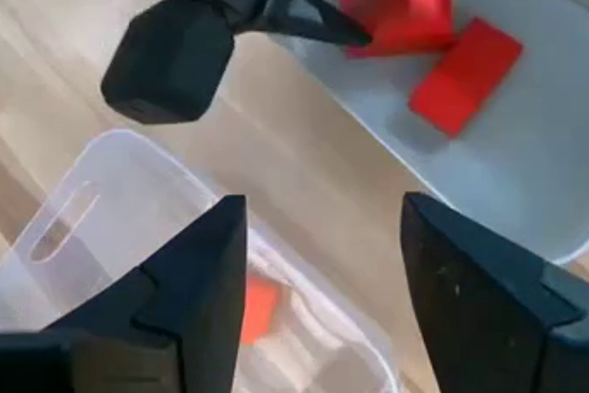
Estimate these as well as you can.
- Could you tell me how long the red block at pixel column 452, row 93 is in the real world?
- About 0.063 m.
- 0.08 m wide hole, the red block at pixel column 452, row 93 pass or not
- Yes.
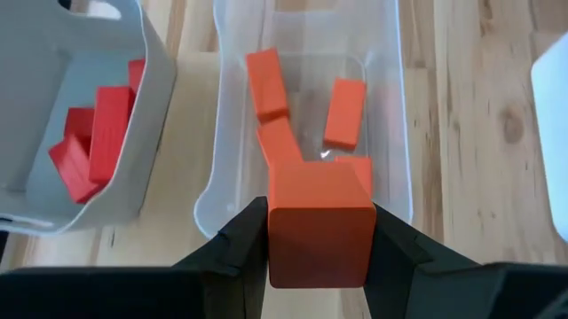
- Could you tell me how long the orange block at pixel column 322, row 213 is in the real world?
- About 0.042 m.
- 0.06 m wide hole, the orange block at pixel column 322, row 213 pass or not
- Yes.
